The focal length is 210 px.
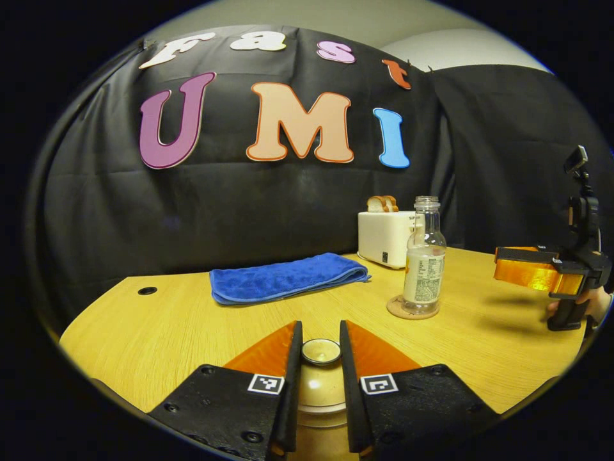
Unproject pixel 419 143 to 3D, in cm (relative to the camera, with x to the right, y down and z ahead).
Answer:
(46.2, -41.8, 69.4)

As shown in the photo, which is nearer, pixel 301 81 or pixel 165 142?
pixel 165 142

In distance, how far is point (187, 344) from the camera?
0.217 m

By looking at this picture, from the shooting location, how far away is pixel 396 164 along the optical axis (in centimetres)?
68.3

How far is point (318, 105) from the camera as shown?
59.1cm

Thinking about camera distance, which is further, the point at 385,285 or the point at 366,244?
the point at 366,244

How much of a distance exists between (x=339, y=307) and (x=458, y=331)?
210 millimetres

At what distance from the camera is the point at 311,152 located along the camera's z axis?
2.042ft

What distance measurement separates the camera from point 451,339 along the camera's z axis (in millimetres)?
178

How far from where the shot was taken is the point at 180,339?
0.226 m

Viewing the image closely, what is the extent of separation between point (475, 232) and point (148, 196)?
128.6 cm

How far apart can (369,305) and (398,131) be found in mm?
731

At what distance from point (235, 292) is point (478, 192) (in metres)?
1.025

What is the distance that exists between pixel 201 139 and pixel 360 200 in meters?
0.575

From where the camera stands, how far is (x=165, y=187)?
1.659 ft

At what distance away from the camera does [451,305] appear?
26.7 centimetres

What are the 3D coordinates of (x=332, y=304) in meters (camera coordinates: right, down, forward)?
(0.045, 0.156, 0.355)

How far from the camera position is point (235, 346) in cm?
23.1

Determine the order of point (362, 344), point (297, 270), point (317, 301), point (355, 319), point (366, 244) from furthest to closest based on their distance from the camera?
point (366, 244) > point (297, 270) > point (317, 301) > point (355, 319) > point (362, 344)

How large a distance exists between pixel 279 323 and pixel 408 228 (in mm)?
380

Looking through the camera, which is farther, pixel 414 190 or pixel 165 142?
pixel 414 190

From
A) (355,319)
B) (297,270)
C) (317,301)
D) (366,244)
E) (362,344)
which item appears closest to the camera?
(362,344)

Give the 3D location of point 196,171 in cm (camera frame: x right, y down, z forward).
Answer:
(-33.2, -19.8, 52.8)
